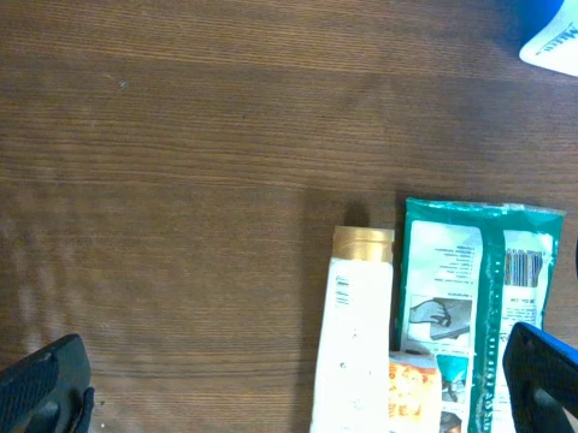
**Question:** How far into the scene is point (435, 159), counting from the camera, in m? Number only.
**Answer:** 0.346

**Question:** From the camera, how far is point (11, 301), in m? Number only.
**Answer:** 0.320

**Question:** How far is it from point (1, 209) over to point (125, 318), in m? Number only.
**Answer:** 0.136

**Question:** Tell me the distance from the viewpoint to point (426, 366). [m] Number only.
**Answer:** 0.313

**Question:** Calculate the distance from point (426, 366) to point (435, 159). [m] Number only.
**Answer:** 0.175

**Question:** Camera distance of point (552, 87), in m? Number only.
**Answer:** 0.353

